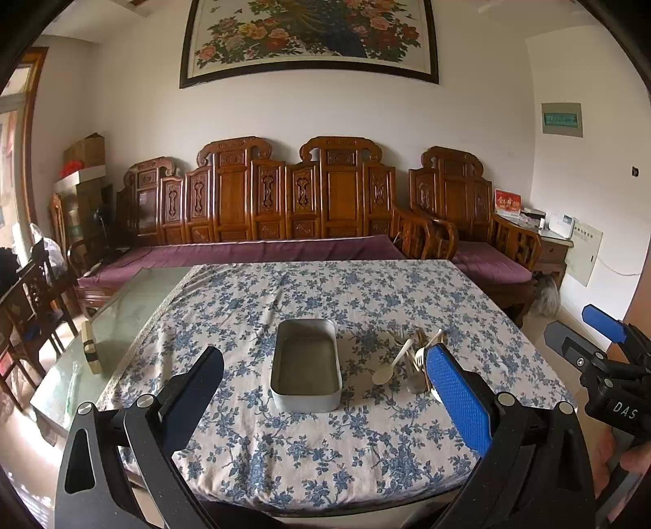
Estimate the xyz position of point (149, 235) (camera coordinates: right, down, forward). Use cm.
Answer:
(-130.2, -30.4, 150.1)

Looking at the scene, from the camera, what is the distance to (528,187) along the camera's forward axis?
5.030ft

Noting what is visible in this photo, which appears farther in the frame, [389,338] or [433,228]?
[433,228]

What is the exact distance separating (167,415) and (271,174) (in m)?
1.595

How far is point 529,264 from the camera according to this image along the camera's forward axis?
1177mm

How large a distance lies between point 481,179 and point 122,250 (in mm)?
2697

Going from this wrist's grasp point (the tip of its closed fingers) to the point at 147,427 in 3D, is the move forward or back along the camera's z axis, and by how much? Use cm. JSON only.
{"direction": "back", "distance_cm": 7.9}

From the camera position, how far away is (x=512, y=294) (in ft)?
3.675

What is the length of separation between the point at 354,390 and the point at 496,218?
1714 millimetres

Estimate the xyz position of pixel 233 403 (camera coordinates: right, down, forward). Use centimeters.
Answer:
(-17.0, 23.4, 40.1)

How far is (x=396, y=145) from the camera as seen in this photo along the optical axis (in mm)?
1462

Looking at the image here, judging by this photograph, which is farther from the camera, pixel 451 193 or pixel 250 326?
pixel 451 193

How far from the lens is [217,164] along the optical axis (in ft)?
4.667

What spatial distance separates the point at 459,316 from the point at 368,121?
4.467 feet

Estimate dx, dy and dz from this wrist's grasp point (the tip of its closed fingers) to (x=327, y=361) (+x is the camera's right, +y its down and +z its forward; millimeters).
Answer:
(6, 143, 379)

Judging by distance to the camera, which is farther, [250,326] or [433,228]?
[433,228]

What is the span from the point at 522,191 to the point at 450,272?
1541 mm

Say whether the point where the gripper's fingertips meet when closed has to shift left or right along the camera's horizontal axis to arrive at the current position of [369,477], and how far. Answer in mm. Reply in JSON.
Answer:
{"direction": "right", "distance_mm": 66}

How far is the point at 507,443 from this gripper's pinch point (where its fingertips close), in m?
0.101

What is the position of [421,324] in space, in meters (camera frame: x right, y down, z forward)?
(0.253, 0.125, 0.617)

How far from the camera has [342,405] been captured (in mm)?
409

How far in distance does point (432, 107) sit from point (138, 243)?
235.3 centimetres

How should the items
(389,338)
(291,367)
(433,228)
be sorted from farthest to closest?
(433,228), (389,338), (291,367)

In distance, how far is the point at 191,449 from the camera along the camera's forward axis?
29.9 centimetres

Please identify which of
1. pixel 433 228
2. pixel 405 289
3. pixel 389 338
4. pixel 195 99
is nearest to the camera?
pixel 389 338

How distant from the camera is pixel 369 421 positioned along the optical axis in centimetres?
37.6

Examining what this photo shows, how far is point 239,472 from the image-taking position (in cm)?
27.9
